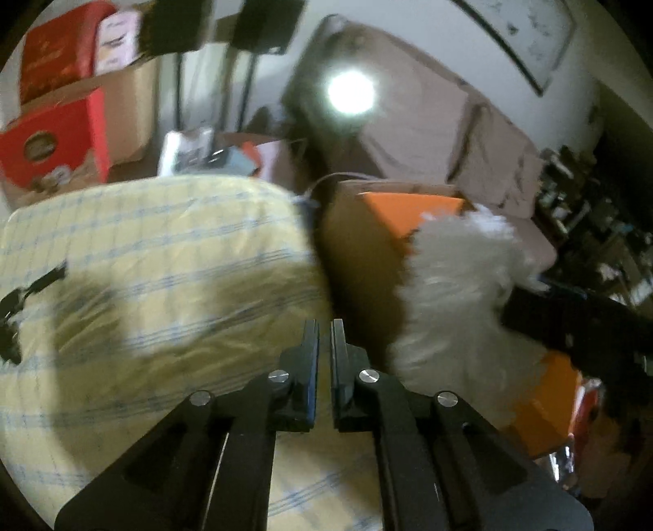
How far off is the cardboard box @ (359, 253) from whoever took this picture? about 236mm
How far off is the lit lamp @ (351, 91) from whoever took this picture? about 480mm
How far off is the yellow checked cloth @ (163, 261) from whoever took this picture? about 187mm
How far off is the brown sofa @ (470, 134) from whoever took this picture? about 925mm
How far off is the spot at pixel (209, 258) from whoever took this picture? about 205mm
